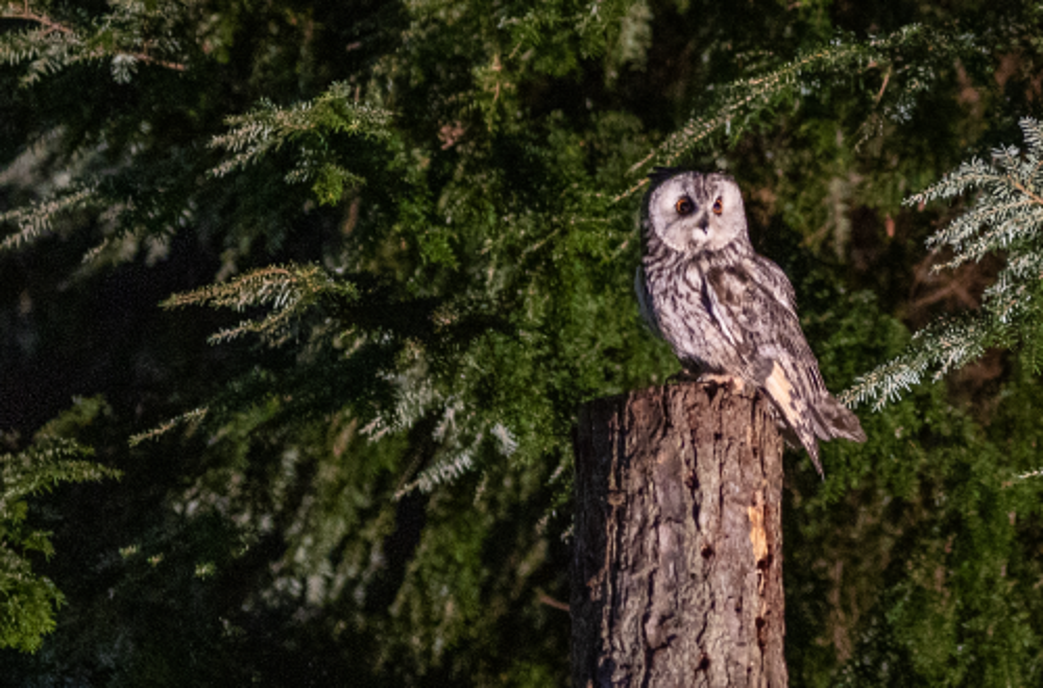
Please estimate the real-world length of the owl near (x=731, y=305), taking its longest visible dimension.
Options: 16 cm | 35 cm
35 cm
Does the owl near (x=731, y=305) measure wider than 20 cm across?
Options: No | Yes
No
